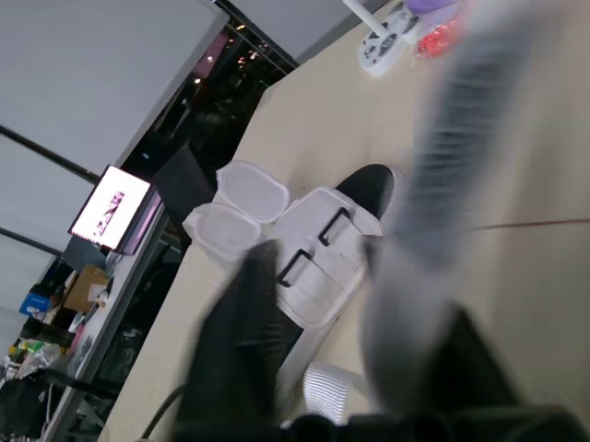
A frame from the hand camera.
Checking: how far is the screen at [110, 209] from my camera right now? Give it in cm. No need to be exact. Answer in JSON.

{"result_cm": 139}

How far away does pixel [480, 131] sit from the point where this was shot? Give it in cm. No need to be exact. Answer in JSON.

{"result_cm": 8}

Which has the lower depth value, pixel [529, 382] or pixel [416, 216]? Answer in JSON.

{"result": "pixel [416, 216]"}

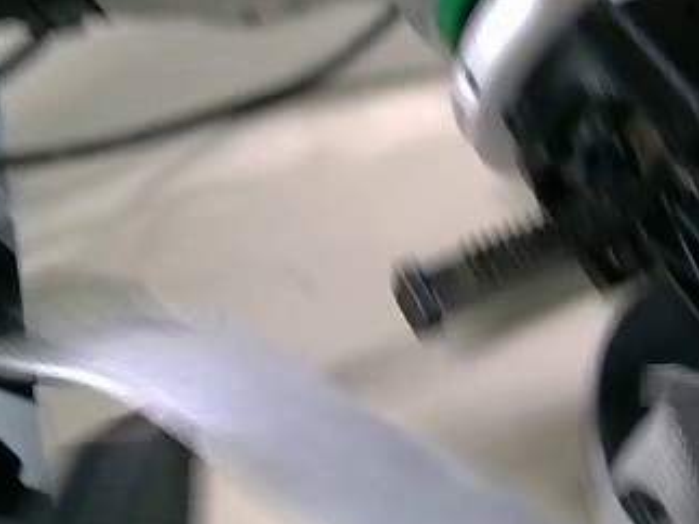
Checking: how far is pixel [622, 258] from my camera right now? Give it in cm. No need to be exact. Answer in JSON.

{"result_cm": 16}

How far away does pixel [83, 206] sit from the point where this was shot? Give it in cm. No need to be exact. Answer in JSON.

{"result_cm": 28}

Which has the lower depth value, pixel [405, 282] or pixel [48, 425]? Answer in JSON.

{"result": "pixel [405, 282]"}

